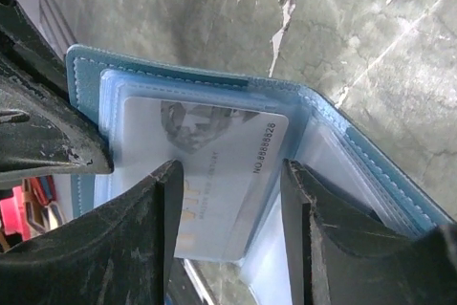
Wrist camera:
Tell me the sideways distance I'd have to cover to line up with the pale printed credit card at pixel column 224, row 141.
0.2 cm to the left

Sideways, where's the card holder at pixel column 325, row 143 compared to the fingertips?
3.0 cm to the right

